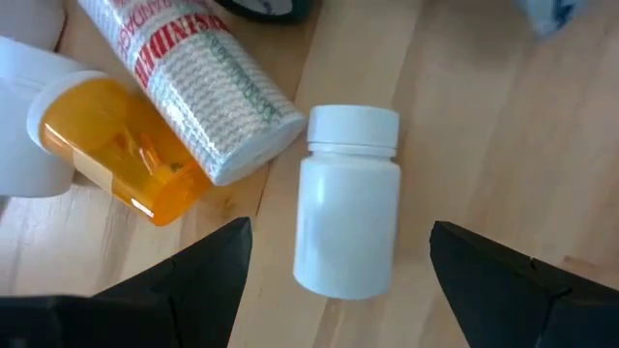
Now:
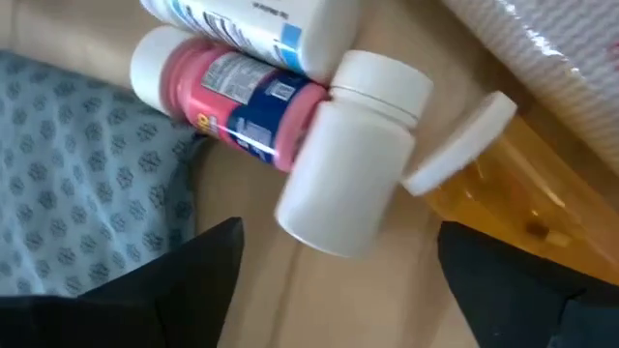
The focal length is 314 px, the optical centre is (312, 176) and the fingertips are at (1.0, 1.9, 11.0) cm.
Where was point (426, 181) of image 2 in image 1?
[32, 126]
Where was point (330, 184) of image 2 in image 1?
out of view
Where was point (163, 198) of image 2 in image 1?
out of view
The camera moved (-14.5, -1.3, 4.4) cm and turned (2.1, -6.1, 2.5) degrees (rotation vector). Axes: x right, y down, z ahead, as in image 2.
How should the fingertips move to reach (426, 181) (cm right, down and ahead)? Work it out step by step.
Same point in image 1: (32, 126)
Lens distortion: small
With the camera's turn undone = (32, 126) rotated by (-2.1, 6.1, -2.5) degrees = (87, 152)
Parallax in x = 87 − 426 = -339 px
Pixels from centre = 87 − 312 = -225 px
Depth = (focal length × move right − pixels from centre × move ahead) / parallax = (314 × (-14.5) − (-225) × 4.4) / (-339) = (-4553 − (-990)) / (-339) = -3563 / (-339) = 10.5 cm
Right of the camera = (x − centre x) × depth / focal length = (426 − 312) × 10.5 / 314 = 3.8 cm
Down from the camera = (y − centre y) × depth / focal length = (181 − 176) × 10.5 / 314 = 0.2 cm
Offset = (right, down, depth) − fingertips = (3.8, 0.2, 10.5) − (1.0, 1.9, 11.0) = (2.8, -1.7, -0.5) cm
Between the fingers? maybe
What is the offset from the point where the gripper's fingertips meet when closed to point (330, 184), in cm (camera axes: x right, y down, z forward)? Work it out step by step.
Same point in image 1: out of view, so can't triangulate
Depth ≈ 11.0 cm
Right of the camera = (x − centre x) × depth / focal length = (330 − 312) × 11.0 / 314 = 0.6 cm
Down from the camera = (y − centre y) × depth / focal length = (184 − 176) × 11.0 / 314 = 0.3 cm
Offset = (right, down, depth) − fingertips = (0.6, 0.3, 11.0) − (1.0, 1.9, 11.0) = (-0.4, -1.6, 0.0) cm
Between the fingers? maybe
